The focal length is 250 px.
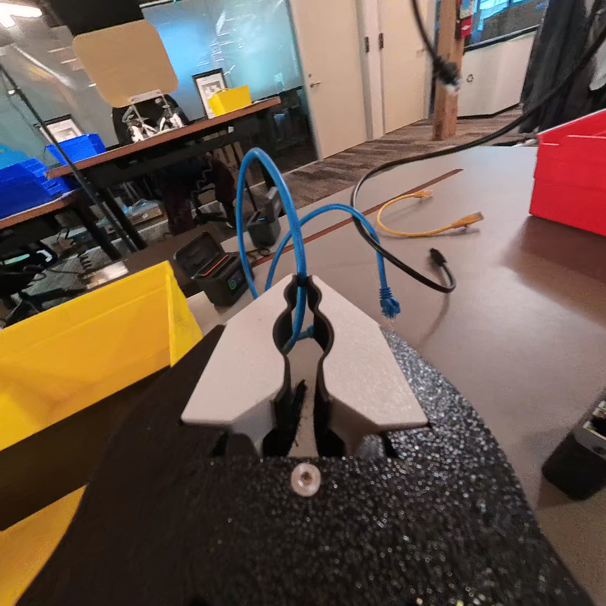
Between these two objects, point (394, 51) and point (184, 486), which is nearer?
point (184, 486)

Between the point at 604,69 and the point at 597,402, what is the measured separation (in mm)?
2181

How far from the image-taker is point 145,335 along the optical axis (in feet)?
1.030

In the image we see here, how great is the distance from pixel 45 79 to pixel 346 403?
4.072 metres

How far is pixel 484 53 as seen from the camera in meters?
3.152

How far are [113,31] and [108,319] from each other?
1451 millimetres

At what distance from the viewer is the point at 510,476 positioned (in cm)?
5.4

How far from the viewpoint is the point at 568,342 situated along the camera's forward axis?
0.704 ft

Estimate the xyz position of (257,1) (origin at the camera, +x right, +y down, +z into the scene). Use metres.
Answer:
(-0.502, -3.336, 2.816)

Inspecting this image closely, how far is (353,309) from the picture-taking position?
0.105 meters

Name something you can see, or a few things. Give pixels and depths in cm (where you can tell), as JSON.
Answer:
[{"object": "dark box", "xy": [580, 459], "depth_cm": 12.9}, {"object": "yellow cord", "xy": [424, 234]}, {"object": "red bin", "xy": [570, 183], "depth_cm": 30.1}, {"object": "blue ethernet cord", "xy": [239, 210]}]

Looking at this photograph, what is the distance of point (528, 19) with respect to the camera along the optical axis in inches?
124.19

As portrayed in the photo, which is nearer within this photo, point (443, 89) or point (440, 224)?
point (440, 224)

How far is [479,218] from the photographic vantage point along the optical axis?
36.6cm

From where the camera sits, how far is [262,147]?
1.785 metres

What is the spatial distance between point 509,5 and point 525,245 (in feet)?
17.305

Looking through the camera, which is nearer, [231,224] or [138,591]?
[138,591]

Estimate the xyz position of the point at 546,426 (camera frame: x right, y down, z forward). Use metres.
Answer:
(0.167, 0.085, 0.174)
